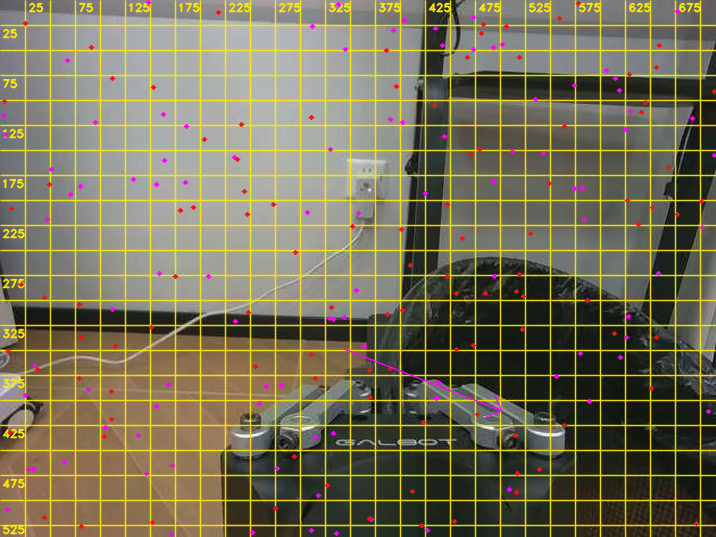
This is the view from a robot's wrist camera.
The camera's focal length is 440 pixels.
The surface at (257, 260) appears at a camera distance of 1.02m.
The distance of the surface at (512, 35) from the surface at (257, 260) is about 0.71m.
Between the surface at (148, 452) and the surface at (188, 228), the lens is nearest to the surface at (148, 452).
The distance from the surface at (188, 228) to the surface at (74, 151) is 0.28m.
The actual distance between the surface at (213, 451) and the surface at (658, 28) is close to 1.14m.
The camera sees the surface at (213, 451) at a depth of 0.71m.
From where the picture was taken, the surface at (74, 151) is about 0.93m away.
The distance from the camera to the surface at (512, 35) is 0.86m.
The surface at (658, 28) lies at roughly 0.86m from the camera.
